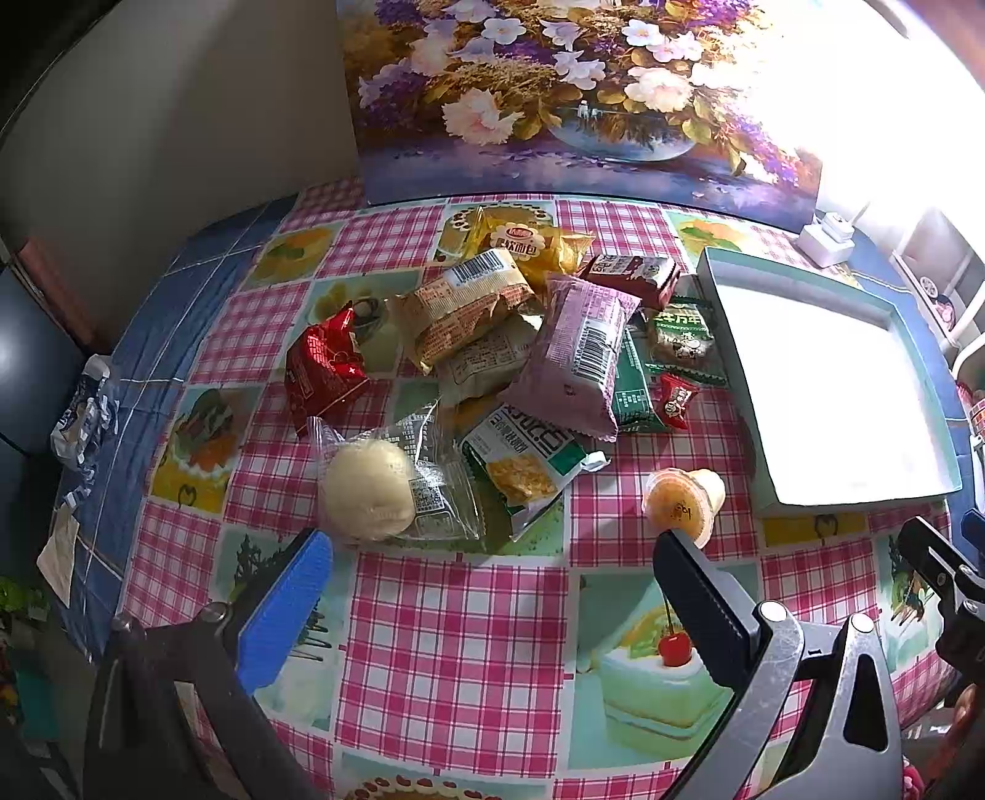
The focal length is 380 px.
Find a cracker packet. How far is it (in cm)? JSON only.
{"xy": [514, 451], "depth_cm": 20.1}
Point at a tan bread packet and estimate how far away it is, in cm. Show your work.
Pixel: (453, 309)
Edges: (403, 339), (523, 276)
Size in pixels = sqrt((523 - 403)^2 + (339 - 276)^2) = 136 px
Actual size ≈ 8.7 cm
Depth = focal length * actual size / size in pixels = 380 * 8.7 / 136 = 24.3 cm
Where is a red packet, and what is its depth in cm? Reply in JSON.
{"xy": [323, 376], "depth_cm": 22.9}
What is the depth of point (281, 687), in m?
0.16
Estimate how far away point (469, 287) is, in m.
0.23
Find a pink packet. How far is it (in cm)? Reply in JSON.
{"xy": [566, 381], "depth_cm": 18.6}
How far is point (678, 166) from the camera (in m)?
0.32
